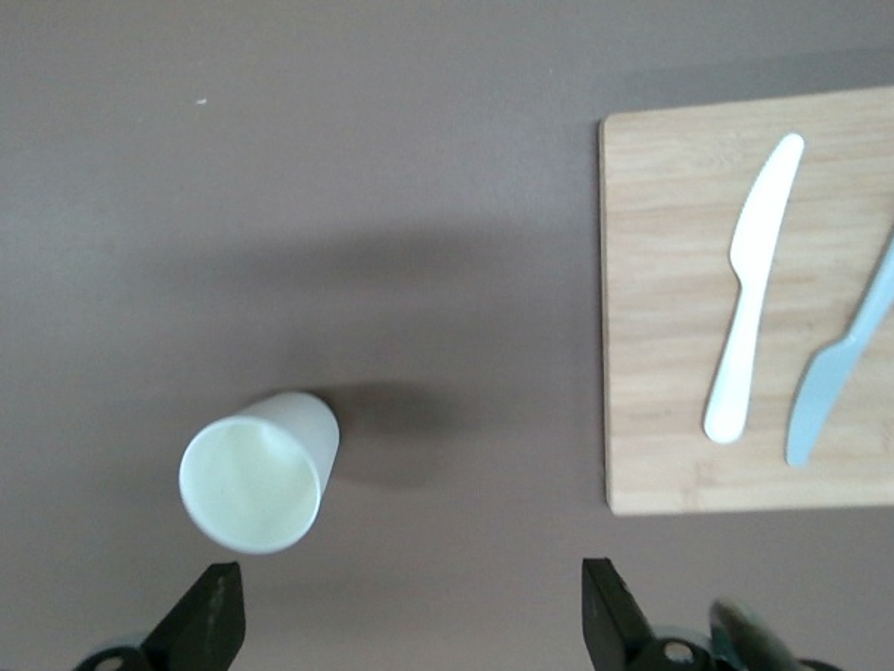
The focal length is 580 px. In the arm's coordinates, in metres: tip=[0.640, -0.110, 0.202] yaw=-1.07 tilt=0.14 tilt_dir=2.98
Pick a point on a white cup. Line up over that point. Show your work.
White cup: pixel (256, 469)
Spot straight below the gripper: (457, 381)
Offset right in the image ≈ -0.124 m
Offset up in the image ≈ -0.050 m
Image right, in the arm's axes = (cos(yaw), sin(yaw)) = (cos(-1.07), sin(-1.07)) = (0.480, -0.877)
Image up, in the arm's axes = (-sin(yaw), cos(yaw)) = (0.877, 0.480)
Move = offset right · image right + offset up · image up = -0.124 · (0.480, -0.877) + (-0.050) · (0.877, 0.480) = (-0.103, 0.085) m
Target = tip + move = (0.640, -0.110) + (-0.103, 0.085) = (0.537, -0.025) m
Length of the move = √((-0.103)² + 0.085²) = 0.134 m
Lined up to begin with (within 0.02 m)? 0.134 ≥ 0.02, so no
